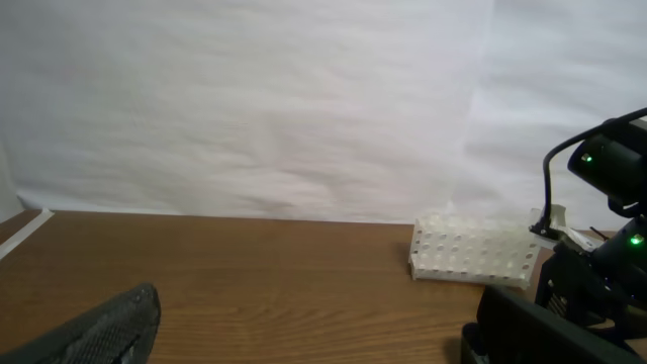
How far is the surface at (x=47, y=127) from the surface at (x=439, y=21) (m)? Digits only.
0.733
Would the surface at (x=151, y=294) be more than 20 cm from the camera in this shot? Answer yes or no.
No
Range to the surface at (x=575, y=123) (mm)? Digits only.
619
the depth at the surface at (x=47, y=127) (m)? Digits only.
0.608
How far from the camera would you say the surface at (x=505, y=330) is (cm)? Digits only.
8.2
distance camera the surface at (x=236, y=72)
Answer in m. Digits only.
0.572
